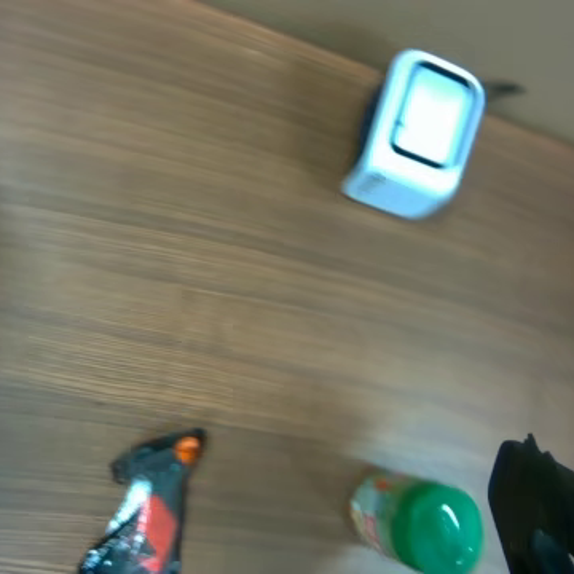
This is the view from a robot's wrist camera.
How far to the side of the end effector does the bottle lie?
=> About 13.0 centimeters right, I think.
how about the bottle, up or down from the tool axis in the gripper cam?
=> It has to go down to point at the bottle.
